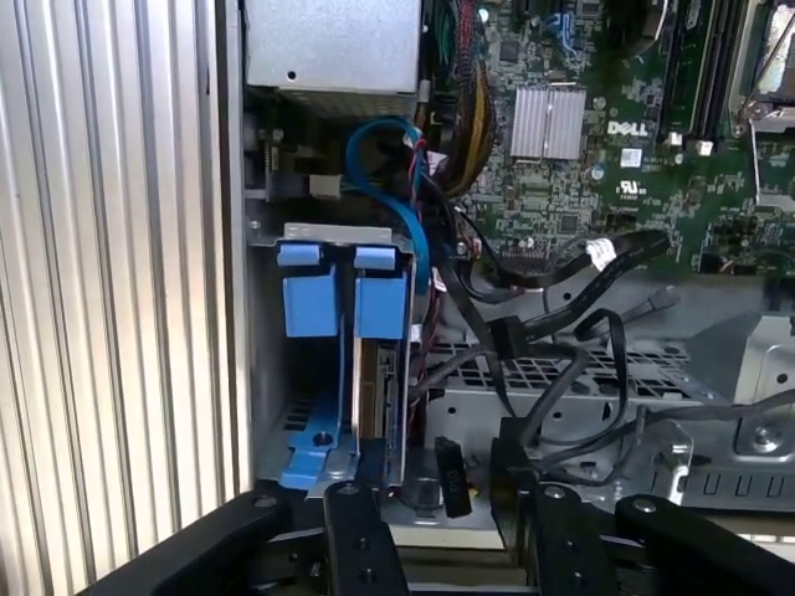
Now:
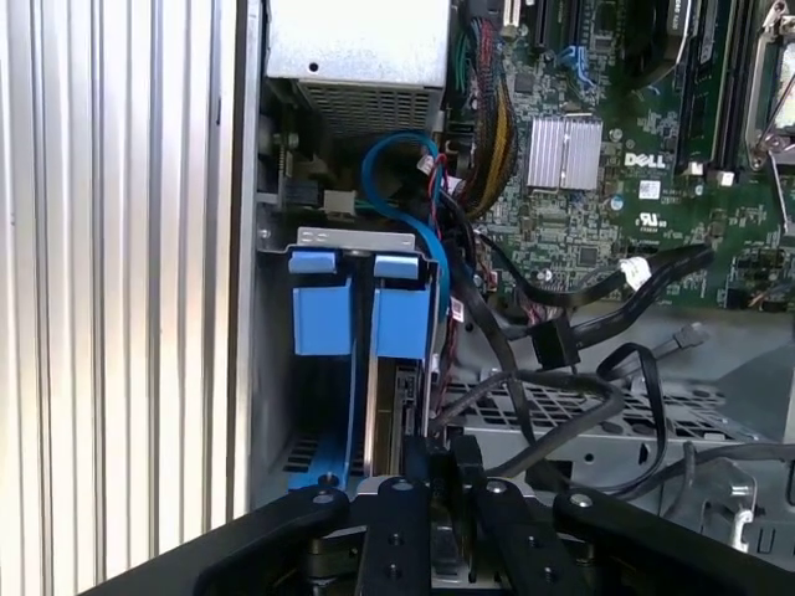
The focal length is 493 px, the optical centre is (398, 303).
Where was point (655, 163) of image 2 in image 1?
[637, 131]
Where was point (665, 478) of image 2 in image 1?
[624, 433]
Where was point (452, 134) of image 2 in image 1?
[437, 105]
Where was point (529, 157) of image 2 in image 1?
[513, 127]
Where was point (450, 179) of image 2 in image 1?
[433, 156]
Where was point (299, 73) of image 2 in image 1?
[279, 81]
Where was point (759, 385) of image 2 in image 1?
[718, 348]
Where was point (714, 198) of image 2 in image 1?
[694, 165]
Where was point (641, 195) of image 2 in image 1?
[623, 163]
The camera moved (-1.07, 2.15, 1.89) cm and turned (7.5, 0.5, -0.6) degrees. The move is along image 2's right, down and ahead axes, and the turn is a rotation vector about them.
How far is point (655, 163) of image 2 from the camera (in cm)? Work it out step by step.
In image 1: (637, 131)
Lens distortion: small
Without the rotation = (637, 131) rotated by (-7.5, -0.5, 0.6) degrees = (625, 204)
Parallax in y = 204 - 163 = 41 px
Pixels from centre = 204 - 303 = -99 px
Depth = (focal length · move down - pixels from centre · move ahead) / parallax = (493 · 2.15 - (-99) · 1.89) / 41 = (1059.95 - (-187.11)) / 41 = 1247.06 / 41 = 30.4 cm
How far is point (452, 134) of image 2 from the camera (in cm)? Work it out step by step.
In image 1: (437, 105)
Lens distortion: small
Without the rotation = (437, 105) rotated by (-7.5, -0.5, 0.6) degrees = (433, 177)
Parallax in y = 177 - 134 = 43 px
Pixels from centre = 177 - 303 = -126 px
Depth = (focal length · move down - pixels from centre · move ahead) / parallax = (493 · 2.15 - (-126) · 1.89) / 43 = (1059.95 - (-238.14)) / 43 = 1298.09 / 43 = 30.2 cm
